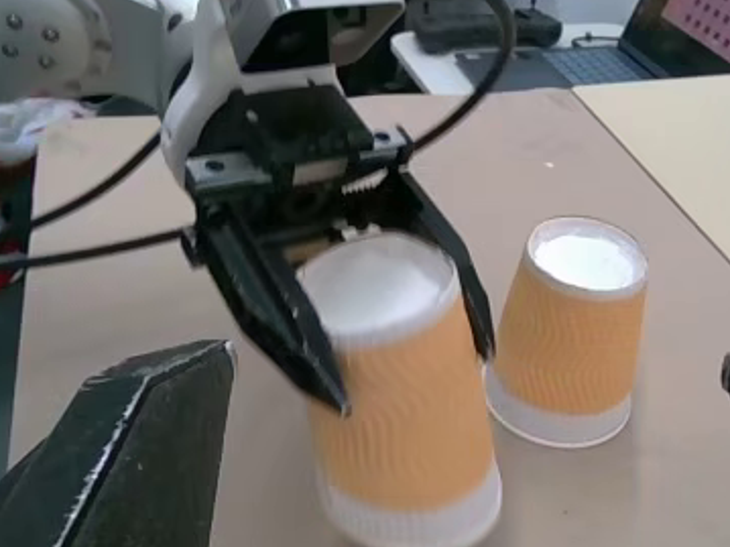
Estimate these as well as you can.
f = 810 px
Where along the depth axis is the point at 409,74, counting from the camera, in centimeters?
=> 103.8 cm from the camera.
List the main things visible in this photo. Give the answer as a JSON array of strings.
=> ["robot arm with a black gripper", "orange and white cup between the gripper fingers", "second orange and white cup", "brownish tabletop", "black cables", "laptop", "dark gripper finger at the lower left edge"]
Please report the distance between the lens and the point at 346,275. Report lengths in centimeters.
=> About 26.4 cm.
Is the distance from the camera to the point at 419,338 smaller than the distance from the camera to the point at 167,529? (yes/no)
=> no
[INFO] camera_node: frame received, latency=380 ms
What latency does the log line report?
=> 380 ms
distance camera the held cup seen at 395,395
Report lengths in centimeters.
=> Close to 25.5 cm.
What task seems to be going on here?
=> Moving or stacking cups
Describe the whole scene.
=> A white robot arm with a black two-fingered gripper has its fingers around an upside-down orange and white cup above a brownish table. A similar upside-down cup stands to the right. Black cables run to the arm, and part of a laptop shows in the background.
